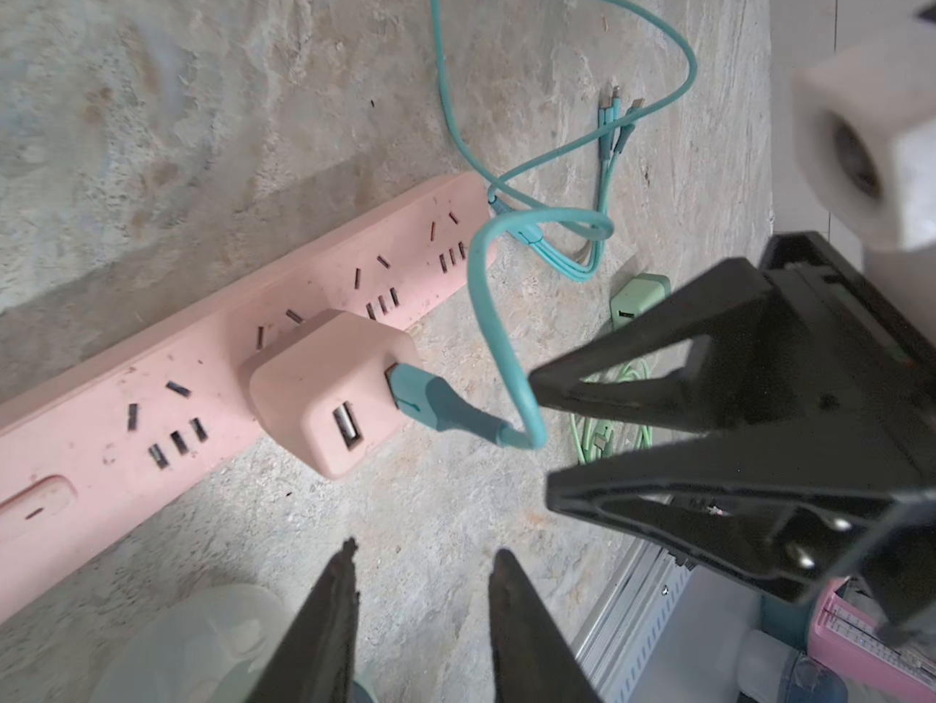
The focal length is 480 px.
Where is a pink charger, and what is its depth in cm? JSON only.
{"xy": [324, 391], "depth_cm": 12.9}
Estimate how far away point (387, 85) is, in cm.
21.1
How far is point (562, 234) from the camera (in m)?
0.311
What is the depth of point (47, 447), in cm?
12.4
